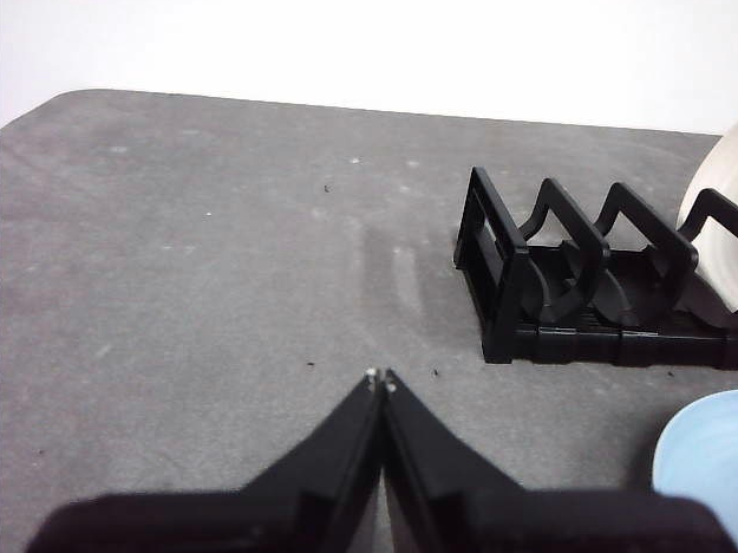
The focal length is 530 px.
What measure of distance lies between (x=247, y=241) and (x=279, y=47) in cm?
39.6

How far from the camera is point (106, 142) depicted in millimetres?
554

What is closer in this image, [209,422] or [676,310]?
[209,422]

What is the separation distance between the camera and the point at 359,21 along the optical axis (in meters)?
0.69

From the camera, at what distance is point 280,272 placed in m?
0.38

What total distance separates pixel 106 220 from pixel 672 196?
554 mm

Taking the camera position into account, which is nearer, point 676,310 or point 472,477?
point 472,477

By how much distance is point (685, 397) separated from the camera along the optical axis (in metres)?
0.31

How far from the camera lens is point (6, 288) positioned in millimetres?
338

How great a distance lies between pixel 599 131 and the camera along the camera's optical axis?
2.467 ft

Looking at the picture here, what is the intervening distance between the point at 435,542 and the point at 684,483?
24.1cm

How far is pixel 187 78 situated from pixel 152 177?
0.936 ft

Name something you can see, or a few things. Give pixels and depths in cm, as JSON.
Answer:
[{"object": "blue plate", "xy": [707, 450], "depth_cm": 27.0}]

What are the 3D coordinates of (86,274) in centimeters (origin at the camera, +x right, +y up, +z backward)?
(-18.5, 0.1, -35.8)

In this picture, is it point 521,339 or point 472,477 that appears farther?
point 521,339

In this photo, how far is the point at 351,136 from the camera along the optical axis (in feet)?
2.11

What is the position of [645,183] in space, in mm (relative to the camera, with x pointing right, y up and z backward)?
(310, 104, -599)

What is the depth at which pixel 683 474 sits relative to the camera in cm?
25.6
